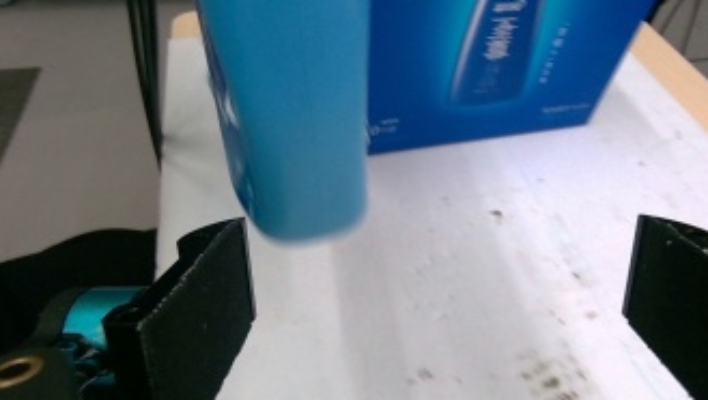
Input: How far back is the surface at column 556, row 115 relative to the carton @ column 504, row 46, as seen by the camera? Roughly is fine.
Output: Around 7 centimetres
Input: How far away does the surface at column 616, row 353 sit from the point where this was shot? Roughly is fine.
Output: Around 29 centimetres
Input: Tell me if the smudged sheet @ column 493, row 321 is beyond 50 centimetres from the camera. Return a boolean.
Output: False
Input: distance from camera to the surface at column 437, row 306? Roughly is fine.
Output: Around 31 centimetres
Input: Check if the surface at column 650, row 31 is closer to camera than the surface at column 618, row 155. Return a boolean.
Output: False
